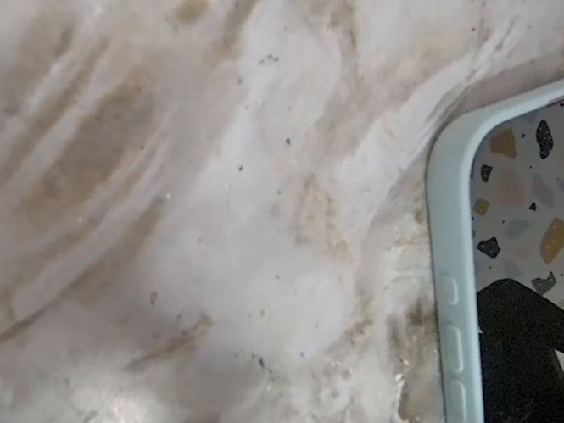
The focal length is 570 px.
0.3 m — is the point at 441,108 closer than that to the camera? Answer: yes
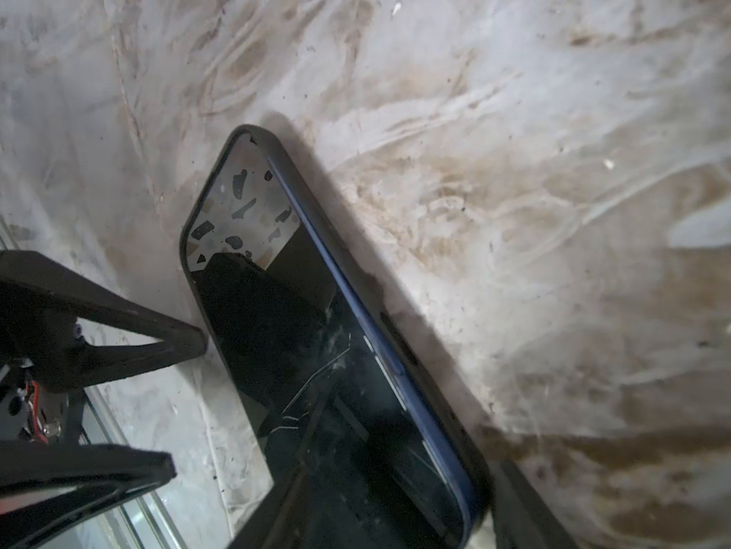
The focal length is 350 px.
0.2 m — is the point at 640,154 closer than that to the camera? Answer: yes
